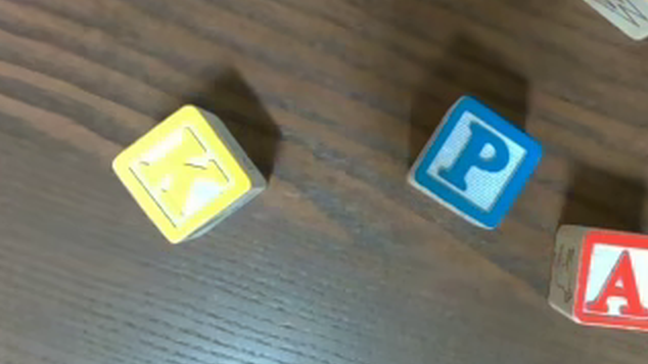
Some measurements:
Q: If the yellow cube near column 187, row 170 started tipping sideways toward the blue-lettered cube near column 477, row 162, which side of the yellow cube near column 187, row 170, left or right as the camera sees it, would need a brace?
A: right
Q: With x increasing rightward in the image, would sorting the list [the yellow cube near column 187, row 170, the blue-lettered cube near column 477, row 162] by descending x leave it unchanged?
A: no
